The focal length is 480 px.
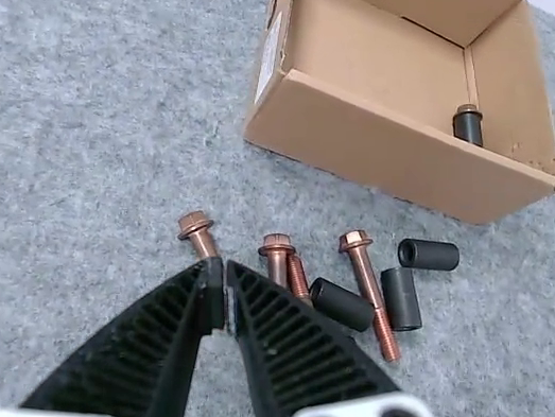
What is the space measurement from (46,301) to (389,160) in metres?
0.200

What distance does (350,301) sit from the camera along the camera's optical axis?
0.259 m

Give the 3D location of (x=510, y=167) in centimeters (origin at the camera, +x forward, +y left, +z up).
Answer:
(27.2, -12.6, 2.3)

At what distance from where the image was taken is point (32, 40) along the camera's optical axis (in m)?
0.283

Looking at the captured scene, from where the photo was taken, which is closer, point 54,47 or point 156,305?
point 156,305

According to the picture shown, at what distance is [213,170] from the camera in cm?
29.3

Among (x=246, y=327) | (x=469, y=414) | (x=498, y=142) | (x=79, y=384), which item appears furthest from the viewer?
(x=498, y=142)

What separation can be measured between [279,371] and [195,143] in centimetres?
22.1

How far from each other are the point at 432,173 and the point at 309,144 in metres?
0.074

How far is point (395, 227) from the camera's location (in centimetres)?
31.9

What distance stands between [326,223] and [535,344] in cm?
15.0

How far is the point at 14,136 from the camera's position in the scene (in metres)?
0.259

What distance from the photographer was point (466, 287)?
1.041 feet

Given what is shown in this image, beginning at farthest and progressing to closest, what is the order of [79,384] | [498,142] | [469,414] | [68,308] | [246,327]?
[498,142] > [469,414] > [68,308] > [246,327] > [79,384]

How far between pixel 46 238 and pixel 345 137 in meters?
0.170

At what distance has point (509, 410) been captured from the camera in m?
0.288

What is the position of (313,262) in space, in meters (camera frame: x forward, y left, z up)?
(0.286, -0.021, -0.032)

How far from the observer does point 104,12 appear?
31.0 centimetres

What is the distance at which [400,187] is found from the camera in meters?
0.312

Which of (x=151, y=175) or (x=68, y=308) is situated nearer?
(x=68, y=308)

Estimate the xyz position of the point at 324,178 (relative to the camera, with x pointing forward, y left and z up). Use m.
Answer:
(0.317, -0.030, 0.019)

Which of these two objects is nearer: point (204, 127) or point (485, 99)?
point (204, 127)

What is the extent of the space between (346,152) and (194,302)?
0.623 feet
